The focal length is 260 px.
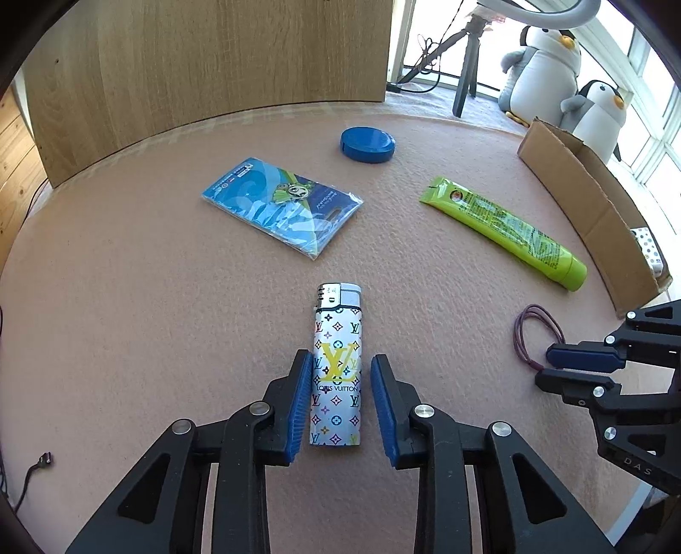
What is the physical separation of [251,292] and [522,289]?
18.2 centimetres

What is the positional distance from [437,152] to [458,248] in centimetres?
12.7

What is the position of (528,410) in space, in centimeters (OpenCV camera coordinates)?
(11.3, 7.2, 11.7)

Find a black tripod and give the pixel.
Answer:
(466, 68)

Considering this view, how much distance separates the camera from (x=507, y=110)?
35.6 centimetres

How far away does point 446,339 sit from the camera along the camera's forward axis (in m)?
0.137

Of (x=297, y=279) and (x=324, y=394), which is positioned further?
(x=297, y=279)

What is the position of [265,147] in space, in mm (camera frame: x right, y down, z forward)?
(-72, -134, 212)

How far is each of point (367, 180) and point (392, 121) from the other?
13.1 centimetres

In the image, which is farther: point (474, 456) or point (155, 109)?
point (155, 109)

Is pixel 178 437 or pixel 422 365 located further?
pixel 422 365

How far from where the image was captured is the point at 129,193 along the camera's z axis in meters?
0.180

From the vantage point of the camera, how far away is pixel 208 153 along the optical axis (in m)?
0.207

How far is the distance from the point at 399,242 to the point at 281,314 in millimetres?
87

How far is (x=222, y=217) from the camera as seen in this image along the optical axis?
16.7 centimetres

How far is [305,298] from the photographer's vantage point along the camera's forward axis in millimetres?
142

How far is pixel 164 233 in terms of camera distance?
0.518ft

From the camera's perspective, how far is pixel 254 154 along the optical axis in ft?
0.675
